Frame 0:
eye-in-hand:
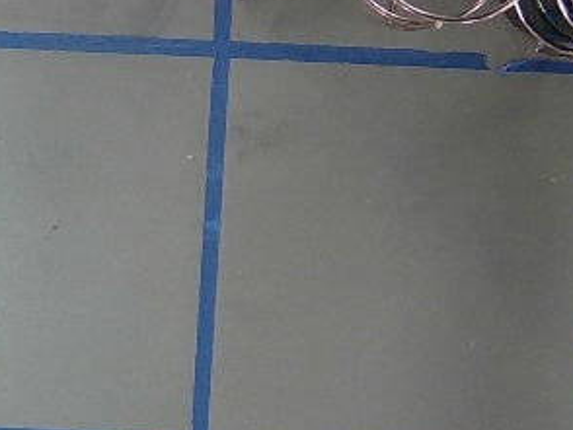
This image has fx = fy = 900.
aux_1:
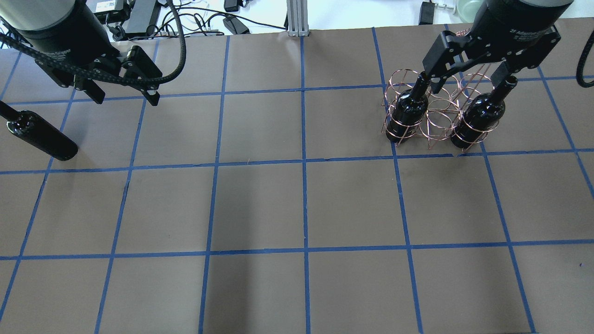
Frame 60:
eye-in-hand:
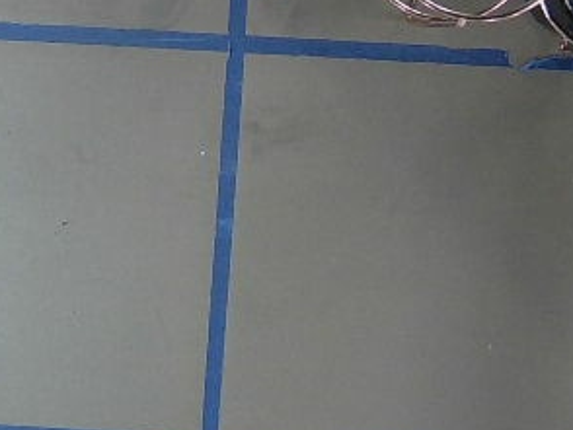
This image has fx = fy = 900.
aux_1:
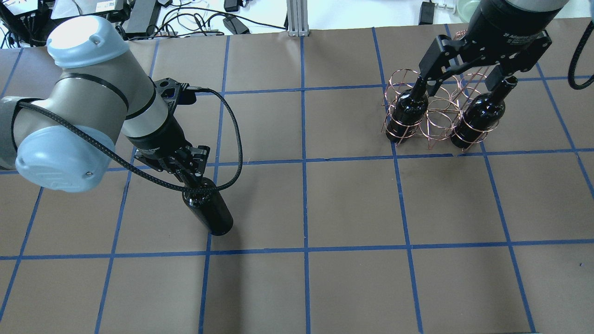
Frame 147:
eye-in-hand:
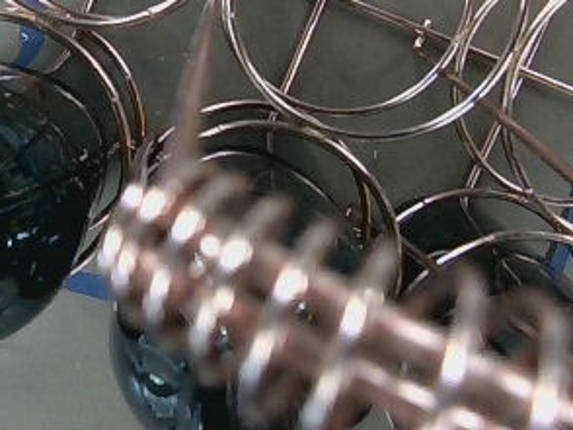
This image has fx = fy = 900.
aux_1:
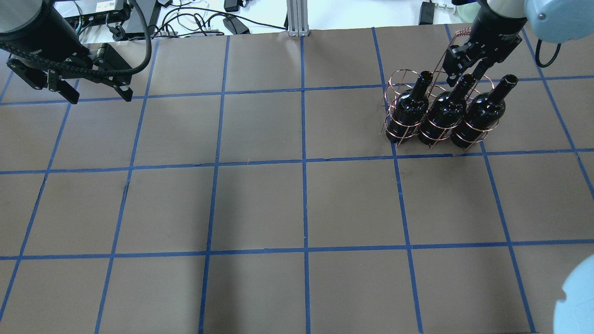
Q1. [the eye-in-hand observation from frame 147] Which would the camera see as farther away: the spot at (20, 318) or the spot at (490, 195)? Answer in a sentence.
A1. The spot at (490, 195), it's more distant.

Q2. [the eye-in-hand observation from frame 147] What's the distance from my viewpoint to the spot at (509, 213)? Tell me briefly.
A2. Around 37.8 centimetres.

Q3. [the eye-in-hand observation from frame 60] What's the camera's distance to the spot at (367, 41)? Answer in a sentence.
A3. Its depth is about 50.5 centimetres.

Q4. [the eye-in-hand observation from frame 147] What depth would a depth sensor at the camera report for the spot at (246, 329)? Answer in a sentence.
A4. It's roughly 12.5 centimetres from the lens.

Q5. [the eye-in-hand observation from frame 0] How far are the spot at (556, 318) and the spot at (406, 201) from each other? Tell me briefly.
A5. Straight line: 11.4 centimetres.

